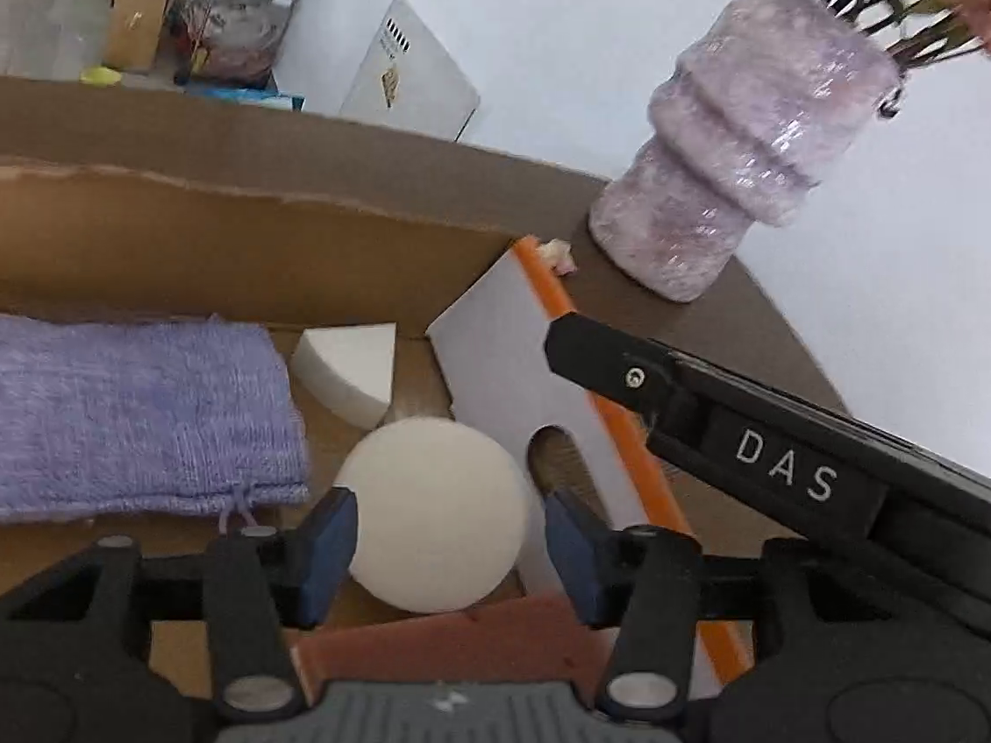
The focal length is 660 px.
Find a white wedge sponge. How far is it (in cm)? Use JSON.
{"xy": [349, 369], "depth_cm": 24.9}
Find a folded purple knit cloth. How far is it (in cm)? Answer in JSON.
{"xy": [81, 421], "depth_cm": 16.1}
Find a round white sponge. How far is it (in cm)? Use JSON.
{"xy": [432, 513], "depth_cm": 19.3}
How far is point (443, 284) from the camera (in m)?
0.283
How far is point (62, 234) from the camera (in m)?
0.194
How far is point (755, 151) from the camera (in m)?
0.379
